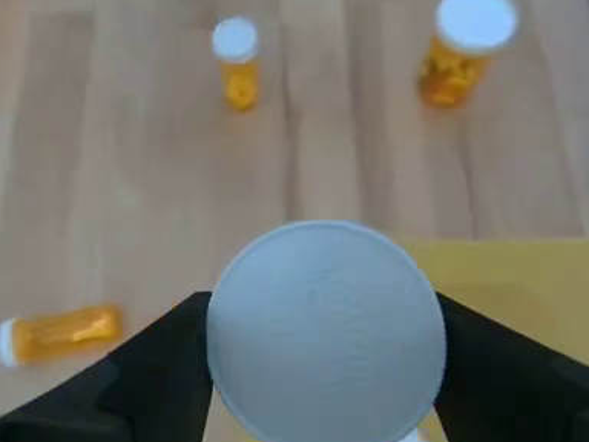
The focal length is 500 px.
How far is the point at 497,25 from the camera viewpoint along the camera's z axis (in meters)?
0.288

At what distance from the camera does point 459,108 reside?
0.345 metres

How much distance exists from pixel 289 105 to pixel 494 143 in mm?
140

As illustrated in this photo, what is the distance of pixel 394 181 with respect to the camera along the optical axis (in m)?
0.326

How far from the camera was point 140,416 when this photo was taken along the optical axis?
6.1 cm

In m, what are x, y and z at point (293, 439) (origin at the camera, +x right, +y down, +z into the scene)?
(0.000, 0.040, 0.091)

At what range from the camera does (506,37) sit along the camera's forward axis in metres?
0.286

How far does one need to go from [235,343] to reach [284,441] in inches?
0.80

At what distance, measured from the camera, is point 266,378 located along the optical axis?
3.60 inches

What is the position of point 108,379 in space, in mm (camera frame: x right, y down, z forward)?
(-26, 22, 66)

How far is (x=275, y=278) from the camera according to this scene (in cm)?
9.2

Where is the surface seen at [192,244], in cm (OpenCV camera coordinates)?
(-6.4, 1.5, 30.9)

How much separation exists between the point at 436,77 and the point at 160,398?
11.95 inches

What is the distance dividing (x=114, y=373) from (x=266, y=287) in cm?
3.3

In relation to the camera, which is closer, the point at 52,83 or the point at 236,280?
the point at 236,280

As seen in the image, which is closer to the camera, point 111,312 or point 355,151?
point 111,312

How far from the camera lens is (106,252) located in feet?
1.003

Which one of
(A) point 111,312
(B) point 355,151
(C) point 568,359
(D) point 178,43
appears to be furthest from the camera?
(D) point 178,43

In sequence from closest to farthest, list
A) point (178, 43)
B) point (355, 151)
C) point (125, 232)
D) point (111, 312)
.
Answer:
point (111, 312) → point (125, 232) → point (355, 151) → point (178, 43)

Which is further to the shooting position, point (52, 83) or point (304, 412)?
point (52, 83)

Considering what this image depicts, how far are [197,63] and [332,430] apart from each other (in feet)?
1.028

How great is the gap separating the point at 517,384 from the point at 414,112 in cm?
29.5

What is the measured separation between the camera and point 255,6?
0.371 metres
